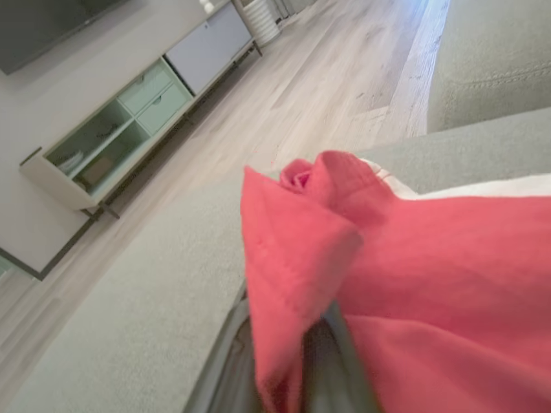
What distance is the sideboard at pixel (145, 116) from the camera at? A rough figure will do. 200cm.
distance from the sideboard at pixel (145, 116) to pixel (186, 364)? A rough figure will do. 203cm.
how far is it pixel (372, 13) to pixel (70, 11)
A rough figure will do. 181cm.
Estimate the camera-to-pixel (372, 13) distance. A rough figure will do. 197cm.
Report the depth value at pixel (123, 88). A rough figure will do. 189cm.
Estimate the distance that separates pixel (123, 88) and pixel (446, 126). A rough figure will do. 193cm.
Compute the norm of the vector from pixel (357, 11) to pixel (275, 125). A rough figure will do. 127cm.
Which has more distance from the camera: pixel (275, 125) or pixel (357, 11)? Pixel (357, 11).
